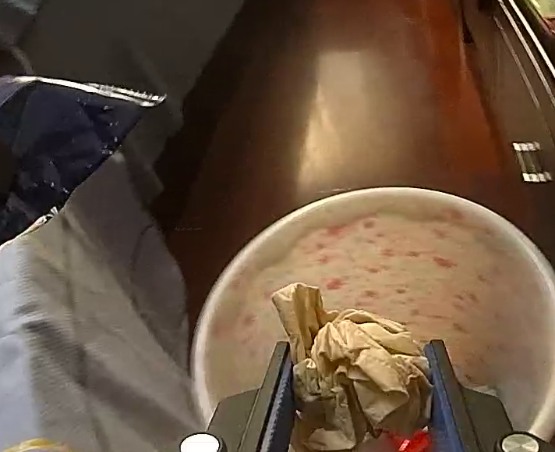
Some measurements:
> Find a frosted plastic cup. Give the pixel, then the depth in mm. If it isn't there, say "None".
None
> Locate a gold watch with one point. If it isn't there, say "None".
None
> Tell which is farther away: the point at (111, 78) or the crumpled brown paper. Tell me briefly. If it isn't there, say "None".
I'd go with the point at (111, 78).
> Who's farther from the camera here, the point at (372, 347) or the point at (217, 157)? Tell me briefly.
The point at (217, 157) is the more distant one.
